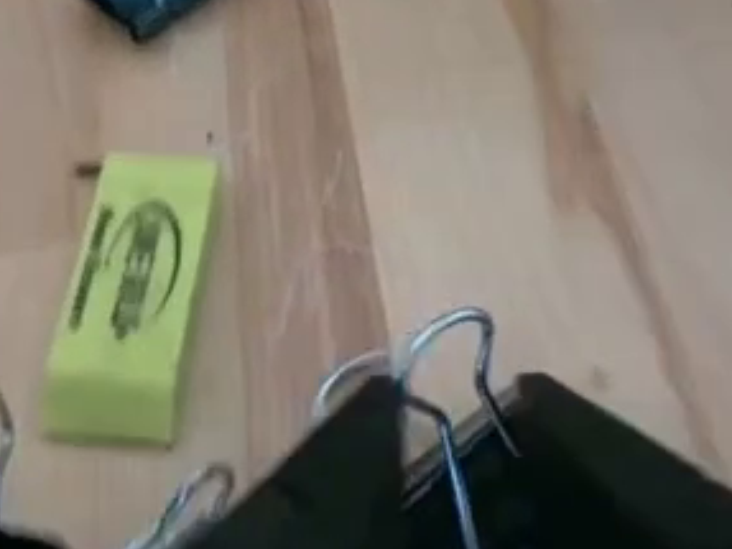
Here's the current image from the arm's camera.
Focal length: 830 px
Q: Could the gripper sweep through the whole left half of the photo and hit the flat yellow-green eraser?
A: Yes
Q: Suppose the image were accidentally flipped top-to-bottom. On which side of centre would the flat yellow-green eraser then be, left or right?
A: Left
